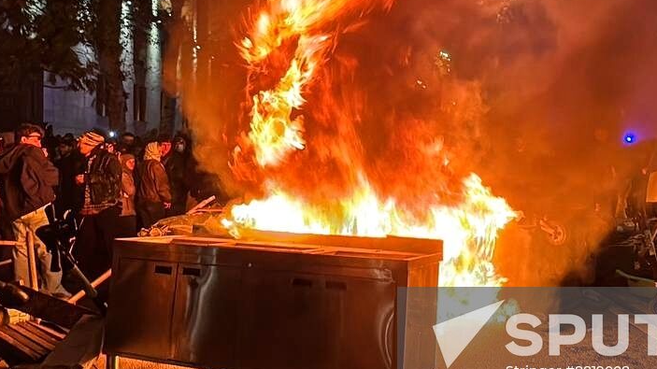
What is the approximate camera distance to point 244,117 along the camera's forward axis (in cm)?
769

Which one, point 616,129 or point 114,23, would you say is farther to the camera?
point 114,23

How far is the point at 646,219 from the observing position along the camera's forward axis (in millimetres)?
8237

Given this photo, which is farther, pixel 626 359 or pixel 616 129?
pixel 616 129

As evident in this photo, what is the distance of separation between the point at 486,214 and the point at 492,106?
235 cm

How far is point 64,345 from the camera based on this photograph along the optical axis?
4743 millimetres

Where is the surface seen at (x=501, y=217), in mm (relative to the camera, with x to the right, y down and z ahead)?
(2030, 381, 6362)

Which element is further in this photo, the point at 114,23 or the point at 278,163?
the point at 114,23

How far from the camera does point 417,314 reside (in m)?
3.97

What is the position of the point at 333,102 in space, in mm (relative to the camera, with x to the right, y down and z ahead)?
(89, -1074, 7267)

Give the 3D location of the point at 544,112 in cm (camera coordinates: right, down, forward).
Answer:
(338, -112, 832)

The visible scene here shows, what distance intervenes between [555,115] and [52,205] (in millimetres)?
7963

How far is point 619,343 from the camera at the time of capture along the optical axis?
214 inches

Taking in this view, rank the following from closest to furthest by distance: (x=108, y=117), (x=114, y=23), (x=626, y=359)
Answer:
(x=626, y=359) < (x=114, y=23) < (x=108, y=117)

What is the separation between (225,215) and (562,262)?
3959 mm

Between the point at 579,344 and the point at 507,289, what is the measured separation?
1022 mm

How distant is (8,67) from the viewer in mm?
17329

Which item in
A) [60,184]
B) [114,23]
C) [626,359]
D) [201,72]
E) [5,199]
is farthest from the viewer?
[201,72]

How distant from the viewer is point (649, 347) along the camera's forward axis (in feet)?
17.3

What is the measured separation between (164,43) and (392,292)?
37978 mm

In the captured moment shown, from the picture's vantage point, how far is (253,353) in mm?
4253

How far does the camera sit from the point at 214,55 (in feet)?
109

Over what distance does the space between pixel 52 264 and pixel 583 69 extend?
848 centimetres
